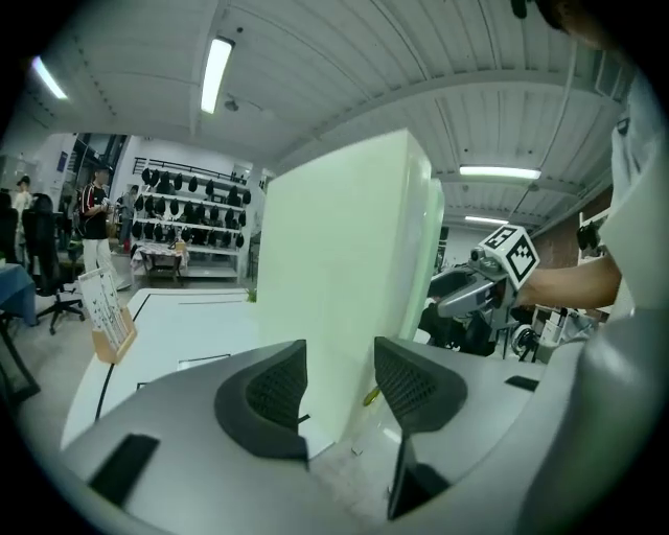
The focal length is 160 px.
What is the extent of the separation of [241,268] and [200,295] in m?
3.15

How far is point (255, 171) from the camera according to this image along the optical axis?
3137 millimetres

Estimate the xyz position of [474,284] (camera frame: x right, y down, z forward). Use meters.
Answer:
(0.196, 0.031, 0.184)

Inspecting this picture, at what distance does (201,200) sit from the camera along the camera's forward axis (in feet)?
6.95

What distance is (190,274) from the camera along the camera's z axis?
86.29 inches

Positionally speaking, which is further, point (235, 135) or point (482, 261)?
point (235, 135)

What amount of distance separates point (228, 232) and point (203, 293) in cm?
272.6

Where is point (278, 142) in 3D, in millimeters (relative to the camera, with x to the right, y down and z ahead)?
(-1183, -2439, 2637)

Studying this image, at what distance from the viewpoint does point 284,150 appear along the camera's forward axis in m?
2.92

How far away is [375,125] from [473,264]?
104.94 inches

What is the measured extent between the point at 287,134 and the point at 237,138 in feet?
3.82

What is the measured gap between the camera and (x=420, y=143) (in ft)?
6.61

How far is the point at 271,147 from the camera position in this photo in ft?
9.35

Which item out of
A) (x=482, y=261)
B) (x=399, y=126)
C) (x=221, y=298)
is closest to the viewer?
(x=482, y=261)

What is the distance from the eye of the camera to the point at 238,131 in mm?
2197

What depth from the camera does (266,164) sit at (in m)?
3.17

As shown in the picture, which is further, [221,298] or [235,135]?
[235,135]
